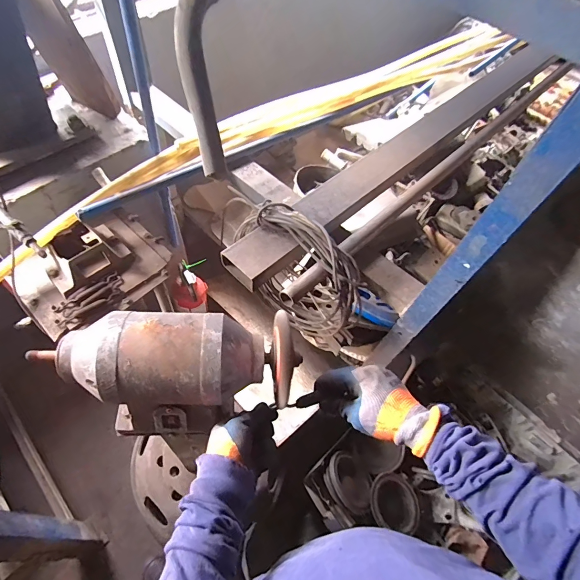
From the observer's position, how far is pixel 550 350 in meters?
1.90

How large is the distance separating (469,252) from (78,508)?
1477 mm

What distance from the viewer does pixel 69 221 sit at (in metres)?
0.81

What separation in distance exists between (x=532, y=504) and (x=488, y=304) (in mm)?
1705

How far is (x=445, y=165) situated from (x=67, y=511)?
5.058ft

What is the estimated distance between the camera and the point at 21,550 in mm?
830

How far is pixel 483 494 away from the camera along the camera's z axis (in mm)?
414

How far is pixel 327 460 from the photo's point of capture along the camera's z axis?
4.223 ft

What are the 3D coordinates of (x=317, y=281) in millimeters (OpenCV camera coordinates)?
(56, -17, 776)

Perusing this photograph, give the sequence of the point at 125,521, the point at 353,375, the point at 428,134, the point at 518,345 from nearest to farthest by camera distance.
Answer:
the point at 353,375, the point at 428,134, the point at 125,521, the point at 518,345

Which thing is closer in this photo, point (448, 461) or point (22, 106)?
point (448, 461)

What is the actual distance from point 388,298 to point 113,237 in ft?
2.24

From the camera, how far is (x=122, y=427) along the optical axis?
0.54 metres

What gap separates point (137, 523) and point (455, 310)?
159.3 cm

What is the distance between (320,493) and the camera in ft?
4.08

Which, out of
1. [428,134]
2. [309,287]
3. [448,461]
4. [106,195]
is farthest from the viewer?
[428,134]

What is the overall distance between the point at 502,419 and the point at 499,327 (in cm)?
49.9

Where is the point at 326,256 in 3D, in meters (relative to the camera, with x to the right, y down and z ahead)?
(0.074, -0.069, 0.775)

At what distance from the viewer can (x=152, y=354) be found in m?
0.43

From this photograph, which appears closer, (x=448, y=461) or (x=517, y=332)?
(x=448, y=461)

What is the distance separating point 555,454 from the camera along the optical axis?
1.47 metres

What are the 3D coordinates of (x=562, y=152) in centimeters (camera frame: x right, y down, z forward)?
(31.8, -16.0, 45.6)

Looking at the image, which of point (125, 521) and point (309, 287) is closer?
point (309, 287)
